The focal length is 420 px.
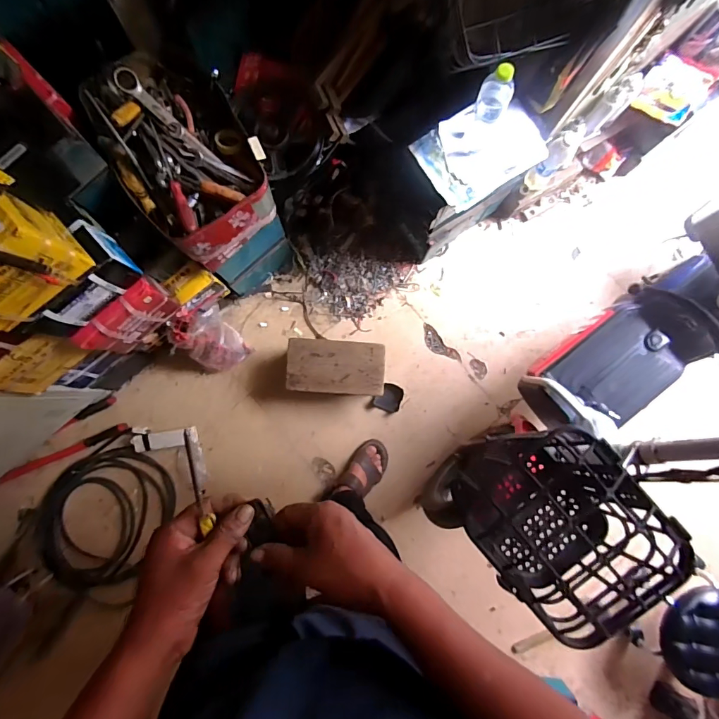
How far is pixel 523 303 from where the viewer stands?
1447 millimetres

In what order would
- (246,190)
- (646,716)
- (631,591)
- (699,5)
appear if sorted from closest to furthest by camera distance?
(631,591) < (246,190) < (699,5) < (646,716)

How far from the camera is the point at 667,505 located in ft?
5.141

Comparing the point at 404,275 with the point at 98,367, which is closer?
the point at 98,367

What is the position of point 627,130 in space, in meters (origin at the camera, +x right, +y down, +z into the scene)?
(0.859, -0.733, 1.330)

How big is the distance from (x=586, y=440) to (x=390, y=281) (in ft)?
2.859

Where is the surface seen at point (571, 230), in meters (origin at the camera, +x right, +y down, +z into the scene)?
(0.742, -0.453, 1.455)

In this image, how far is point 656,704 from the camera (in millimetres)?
1353

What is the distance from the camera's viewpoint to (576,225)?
1.458 meters

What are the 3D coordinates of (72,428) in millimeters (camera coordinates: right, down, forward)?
(-911, 221, 1320)

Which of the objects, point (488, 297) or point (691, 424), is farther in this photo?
point (488, 297)

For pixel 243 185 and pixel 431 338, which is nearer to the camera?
pixel 243 185

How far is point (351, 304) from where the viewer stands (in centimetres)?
140.2

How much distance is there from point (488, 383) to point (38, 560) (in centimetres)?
151.2

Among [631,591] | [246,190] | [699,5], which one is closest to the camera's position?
[631,591]

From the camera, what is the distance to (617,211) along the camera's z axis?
1452 millimetres

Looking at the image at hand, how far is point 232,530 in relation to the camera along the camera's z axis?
1.289ft

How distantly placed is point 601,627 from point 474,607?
0.779m

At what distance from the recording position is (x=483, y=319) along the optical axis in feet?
4.645

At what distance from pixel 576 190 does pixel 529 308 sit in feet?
1.468

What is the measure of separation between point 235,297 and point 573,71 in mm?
1072

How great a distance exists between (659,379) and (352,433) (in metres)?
0.888

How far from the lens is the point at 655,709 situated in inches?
53.66
